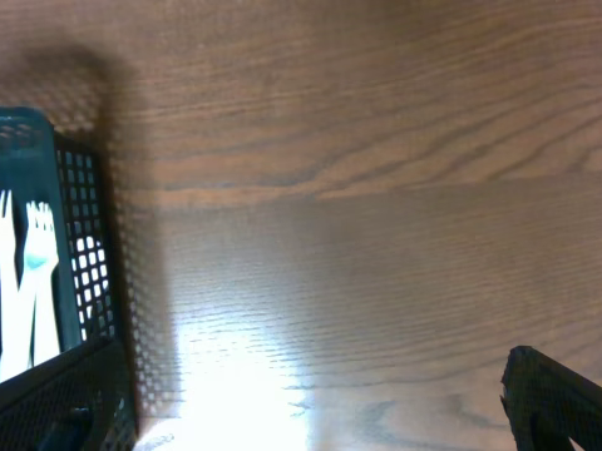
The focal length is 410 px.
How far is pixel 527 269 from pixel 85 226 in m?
0.35

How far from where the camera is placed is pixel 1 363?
1.127 ft

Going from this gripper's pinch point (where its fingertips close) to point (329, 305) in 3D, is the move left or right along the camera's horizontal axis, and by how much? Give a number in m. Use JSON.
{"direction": "right", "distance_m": 0.022}

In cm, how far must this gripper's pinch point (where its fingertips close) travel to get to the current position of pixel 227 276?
26.0

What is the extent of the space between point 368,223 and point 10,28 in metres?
0.34

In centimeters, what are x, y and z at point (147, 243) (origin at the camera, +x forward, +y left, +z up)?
(34.7, 12.9, -1.5)

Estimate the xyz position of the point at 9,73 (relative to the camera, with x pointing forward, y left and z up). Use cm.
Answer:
(33.8, 24.0, 12.6)

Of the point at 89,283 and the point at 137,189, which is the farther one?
the point at 137,189

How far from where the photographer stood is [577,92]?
1.068 ft

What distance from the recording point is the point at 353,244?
13.46 inches

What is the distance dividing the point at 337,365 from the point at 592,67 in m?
0.33

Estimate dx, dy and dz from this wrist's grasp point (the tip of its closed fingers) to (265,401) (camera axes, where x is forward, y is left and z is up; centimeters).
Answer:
(26.1, 3.3, -11.9)

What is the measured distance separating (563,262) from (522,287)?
0.04 meters

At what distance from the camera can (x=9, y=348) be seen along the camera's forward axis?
0.34 metres

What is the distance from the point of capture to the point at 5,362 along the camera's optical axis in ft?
1.13

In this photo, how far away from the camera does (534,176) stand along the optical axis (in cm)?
33.2

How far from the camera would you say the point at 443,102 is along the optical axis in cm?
33.0

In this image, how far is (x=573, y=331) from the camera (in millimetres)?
342

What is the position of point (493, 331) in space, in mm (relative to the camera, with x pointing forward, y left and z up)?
(345, -166, -91)

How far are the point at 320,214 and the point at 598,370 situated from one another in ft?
0.91

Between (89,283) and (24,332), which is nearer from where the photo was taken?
(89,283)

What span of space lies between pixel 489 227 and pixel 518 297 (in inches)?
2.60

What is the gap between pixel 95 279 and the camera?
31.2 centimetres

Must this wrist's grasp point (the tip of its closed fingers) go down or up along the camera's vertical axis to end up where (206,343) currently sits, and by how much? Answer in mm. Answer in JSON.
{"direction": "down", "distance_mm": 68}

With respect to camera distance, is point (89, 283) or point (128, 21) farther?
point (128, 21)
